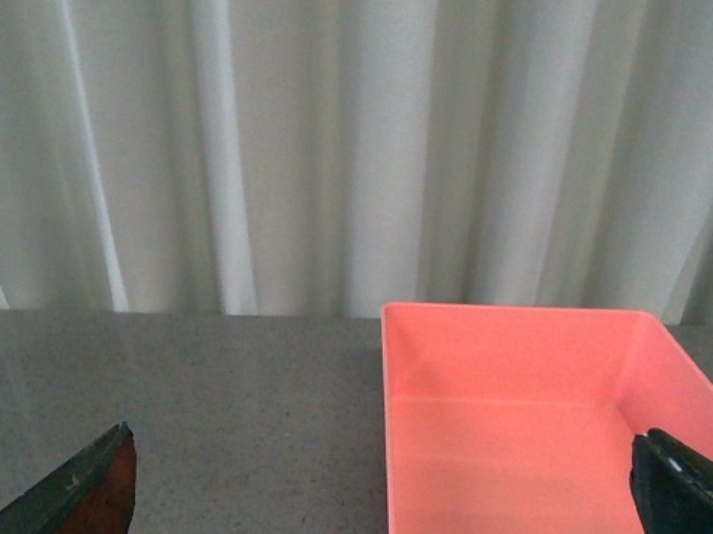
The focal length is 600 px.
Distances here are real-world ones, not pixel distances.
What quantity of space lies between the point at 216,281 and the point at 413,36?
36.1 cm

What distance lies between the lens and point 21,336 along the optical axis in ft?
2.18

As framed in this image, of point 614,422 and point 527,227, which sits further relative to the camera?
point 527,227

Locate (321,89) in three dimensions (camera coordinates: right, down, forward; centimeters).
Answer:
(-3.6, -18.3, 62.9)

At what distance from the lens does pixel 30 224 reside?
693 mm

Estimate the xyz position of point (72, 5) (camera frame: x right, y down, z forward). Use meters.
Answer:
(-0.266, -0.245, 0.561)

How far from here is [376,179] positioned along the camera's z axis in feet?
2.14

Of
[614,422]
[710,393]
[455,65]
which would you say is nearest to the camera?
[710,393]

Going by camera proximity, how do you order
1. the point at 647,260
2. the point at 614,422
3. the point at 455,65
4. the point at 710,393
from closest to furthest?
the point at 710,393, the point at 614,422, the point at 455,65, the point at 647,260

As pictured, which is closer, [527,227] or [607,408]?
[607,408]

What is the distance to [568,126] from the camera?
2.003 feet

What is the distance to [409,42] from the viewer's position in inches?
23.05

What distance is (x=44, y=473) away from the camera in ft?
1.55

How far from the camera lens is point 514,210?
0.67m

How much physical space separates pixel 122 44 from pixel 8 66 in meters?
0.13

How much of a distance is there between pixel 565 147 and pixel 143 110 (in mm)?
439

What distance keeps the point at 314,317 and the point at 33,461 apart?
348mm

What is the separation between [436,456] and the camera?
500 mm

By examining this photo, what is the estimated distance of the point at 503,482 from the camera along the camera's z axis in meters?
0.47

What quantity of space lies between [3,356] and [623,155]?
711 millimetres

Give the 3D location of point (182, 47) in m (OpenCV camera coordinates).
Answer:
(-0.180, -0.226, 0.622)

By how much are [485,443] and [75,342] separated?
0.46m

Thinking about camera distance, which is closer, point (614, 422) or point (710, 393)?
point (710, 393)
